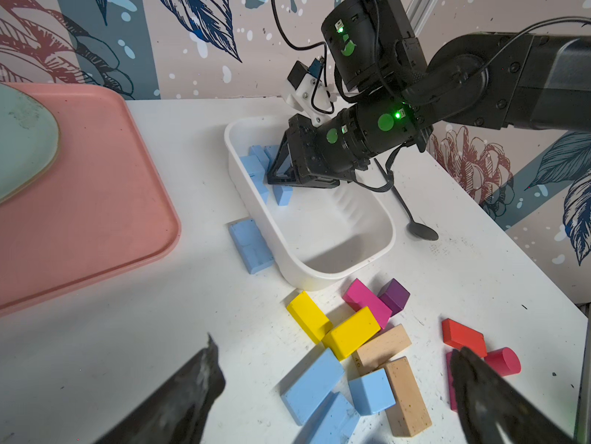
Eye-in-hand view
<question>To center the gripper on the black spoon at (422, 231), go left or right? Answer in JSON.</question>
<answer>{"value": "right"}</answer>
<question>How far should the end effector advance along its axis to be level with the black spoon at (422, 231)? Answer in mm. Answer in JSON.</question>
<answer>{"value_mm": 317}</answer>
